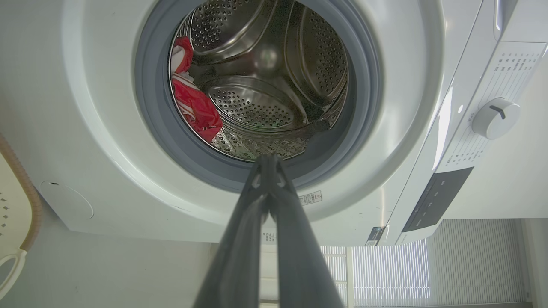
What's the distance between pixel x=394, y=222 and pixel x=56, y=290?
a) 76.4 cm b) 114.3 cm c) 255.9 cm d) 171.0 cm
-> a) 76.4 cm
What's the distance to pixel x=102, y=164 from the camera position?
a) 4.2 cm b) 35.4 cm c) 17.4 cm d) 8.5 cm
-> b) 35.4 cm
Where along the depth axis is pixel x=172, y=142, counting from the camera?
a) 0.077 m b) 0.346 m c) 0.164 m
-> b) 0.346 m
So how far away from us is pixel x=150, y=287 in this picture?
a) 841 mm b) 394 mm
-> a) 841 mm
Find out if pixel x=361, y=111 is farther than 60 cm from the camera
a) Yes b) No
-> b) No
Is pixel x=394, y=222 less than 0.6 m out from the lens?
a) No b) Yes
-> b) Yes
